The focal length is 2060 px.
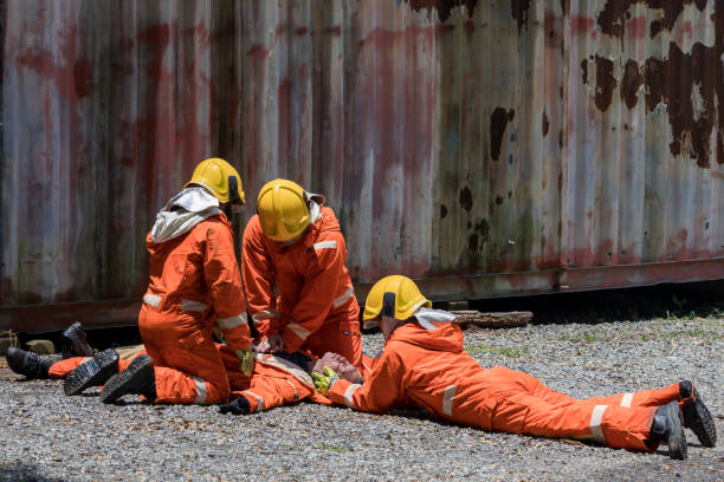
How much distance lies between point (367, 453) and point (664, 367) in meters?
5.79

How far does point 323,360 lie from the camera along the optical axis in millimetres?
13031

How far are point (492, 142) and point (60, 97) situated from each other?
613 centimetres

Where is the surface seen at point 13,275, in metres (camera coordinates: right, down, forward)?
(-2.45, 0.25, 14.49)

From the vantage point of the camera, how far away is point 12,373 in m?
13.7

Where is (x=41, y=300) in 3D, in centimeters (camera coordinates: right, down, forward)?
(-230, 43, 1480)

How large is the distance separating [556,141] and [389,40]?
307 cm

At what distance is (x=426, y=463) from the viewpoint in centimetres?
998

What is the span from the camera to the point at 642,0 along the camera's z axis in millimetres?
21937

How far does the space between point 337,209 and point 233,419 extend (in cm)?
646

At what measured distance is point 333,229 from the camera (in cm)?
1309

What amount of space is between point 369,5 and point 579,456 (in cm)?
822

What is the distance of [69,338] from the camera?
13.7m

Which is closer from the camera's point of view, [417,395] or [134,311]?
[417,395]

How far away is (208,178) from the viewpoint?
12852 mm

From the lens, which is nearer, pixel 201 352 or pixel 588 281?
pixel 201 352

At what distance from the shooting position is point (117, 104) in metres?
15.3

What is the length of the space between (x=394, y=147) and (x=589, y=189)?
356 centimetres

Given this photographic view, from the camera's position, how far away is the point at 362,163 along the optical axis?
18016 millimetres

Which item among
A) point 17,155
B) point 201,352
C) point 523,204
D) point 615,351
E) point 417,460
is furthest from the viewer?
point 523,204

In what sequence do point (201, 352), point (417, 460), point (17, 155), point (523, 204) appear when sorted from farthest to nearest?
point (523, 204) → point (17, 155) → point (201, 352) → point (417, 460)

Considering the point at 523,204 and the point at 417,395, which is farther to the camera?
the point at 523,204

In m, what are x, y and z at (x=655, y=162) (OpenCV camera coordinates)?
(3.21, -0.86, 22.44)
